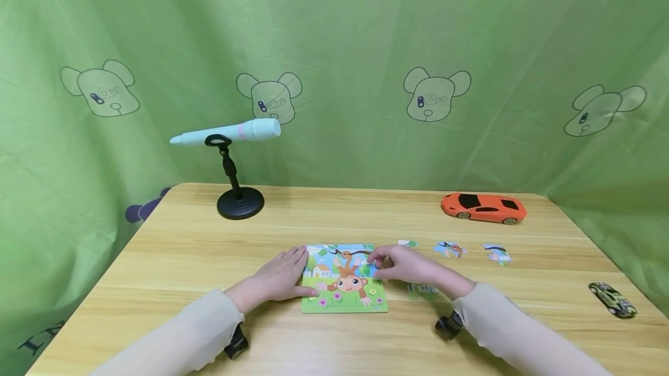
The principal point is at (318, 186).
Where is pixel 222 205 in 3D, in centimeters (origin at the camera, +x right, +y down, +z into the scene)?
(-23.5, 5.2, 61.7)

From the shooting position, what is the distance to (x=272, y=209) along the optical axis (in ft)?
2.041

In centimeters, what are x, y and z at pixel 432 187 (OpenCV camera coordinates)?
(31.1, 0.2, 69.1)

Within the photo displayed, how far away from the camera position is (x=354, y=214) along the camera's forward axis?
1.965 ft

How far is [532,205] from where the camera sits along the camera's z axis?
24.60 inches

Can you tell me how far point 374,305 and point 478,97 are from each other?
1.569 ft

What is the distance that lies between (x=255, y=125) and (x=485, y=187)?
2.015 ft

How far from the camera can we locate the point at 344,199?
63.9cm

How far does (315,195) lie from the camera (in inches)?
25.61

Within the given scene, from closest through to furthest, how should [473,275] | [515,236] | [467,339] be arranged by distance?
1. [467,339]
2. [473,275]
3. [515,236]

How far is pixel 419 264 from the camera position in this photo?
39.1 centimetres

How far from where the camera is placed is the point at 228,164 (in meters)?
0.543

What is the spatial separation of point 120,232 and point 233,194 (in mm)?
277

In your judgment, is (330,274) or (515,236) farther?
(515,236)

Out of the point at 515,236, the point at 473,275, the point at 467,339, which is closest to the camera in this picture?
the point at 467,339

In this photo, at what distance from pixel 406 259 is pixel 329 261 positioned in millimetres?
159

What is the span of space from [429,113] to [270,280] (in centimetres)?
46.6

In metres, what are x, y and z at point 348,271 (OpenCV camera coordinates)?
(0.057, 0.184, 0.488)

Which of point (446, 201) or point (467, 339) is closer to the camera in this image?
point (467, 339)

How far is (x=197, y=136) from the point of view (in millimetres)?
491

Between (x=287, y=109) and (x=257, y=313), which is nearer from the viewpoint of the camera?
(x=257, y=313)

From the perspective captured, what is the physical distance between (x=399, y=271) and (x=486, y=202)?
333mm

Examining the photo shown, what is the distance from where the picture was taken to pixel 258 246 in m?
0.533
